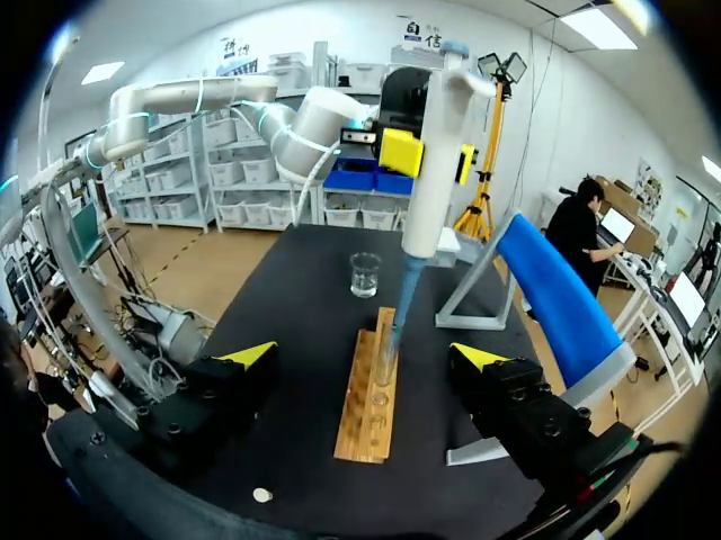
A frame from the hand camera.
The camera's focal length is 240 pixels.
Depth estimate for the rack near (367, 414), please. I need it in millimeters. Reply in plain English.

The rack near (367, 414) is at a depth of 239 mm.

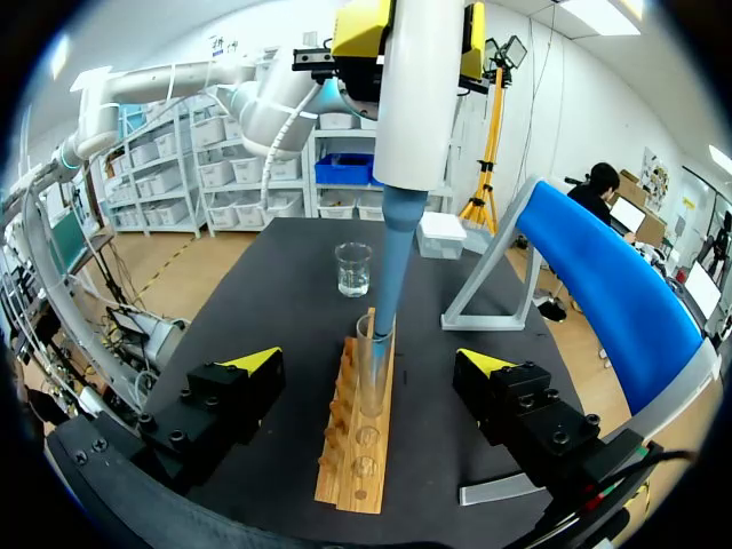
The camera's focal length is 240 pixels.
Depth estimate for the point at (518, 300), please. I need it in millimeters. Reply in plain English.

The point at (518, 300) is at a depth of 446 mm.

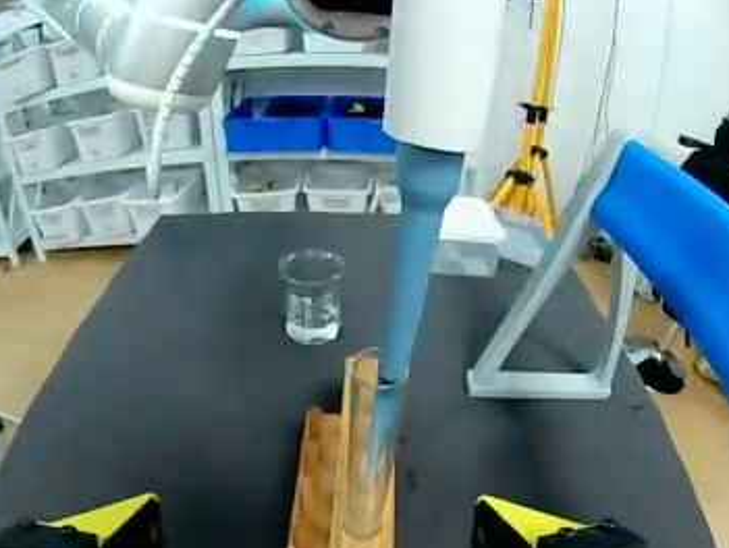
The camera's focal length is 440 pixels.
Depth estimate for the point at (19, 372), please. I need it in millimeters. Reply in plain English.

The point at (19, 372) is at a depth of 1346 mm.

